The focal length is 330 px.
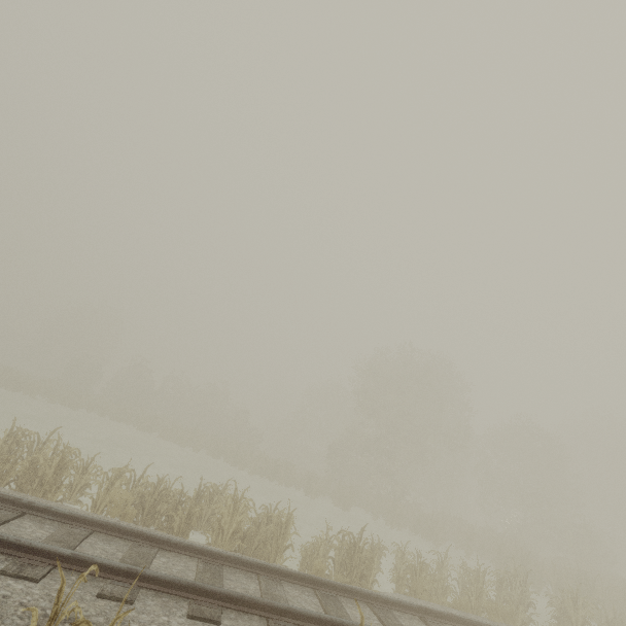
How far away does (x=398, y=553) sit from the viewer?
37.0 feet

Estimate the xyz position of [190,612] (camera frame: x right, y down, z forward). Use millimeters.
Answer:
(-1706, 4212, 4570)

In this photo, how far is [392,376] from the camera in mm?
30897

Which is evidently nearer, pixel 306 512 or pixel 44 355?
pixel 306 512

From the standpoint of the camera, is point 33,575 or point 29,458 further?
point 29,458

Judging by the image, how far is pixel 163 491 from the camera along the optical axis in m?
9.46

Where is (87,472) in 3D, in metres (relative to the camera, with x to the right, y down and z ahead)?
(-6.51, 4.63, 9.51)

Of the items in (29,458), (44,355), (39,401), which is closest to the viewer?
(29,458)

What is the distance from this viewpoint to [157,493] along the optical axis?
31.1ft

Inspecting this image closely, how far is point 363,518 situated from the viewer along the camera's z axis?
23.4 m

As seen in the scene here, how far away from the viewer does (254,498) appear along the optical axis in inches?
752

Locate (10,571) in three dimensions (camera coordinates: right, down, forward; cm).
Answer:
(-387, 334, 422)

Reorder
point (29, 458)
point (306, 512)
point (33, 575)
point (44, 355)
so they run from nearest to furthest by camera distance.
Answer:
point (33, 575), point (29, 458), point (306, 512), point (44, 355)

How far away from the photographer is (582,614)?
9753 mm

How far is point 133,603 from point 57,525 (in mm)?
2682

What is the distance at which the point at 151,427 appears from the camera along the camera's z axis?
30414 mm

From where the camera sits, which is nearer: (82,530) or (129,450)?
(82,530)

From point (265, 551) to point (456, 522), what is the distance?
2192 cm

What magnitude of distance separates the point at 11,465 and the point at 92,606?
632 centimetres

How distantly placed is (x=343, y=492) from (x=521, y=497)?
680 inches
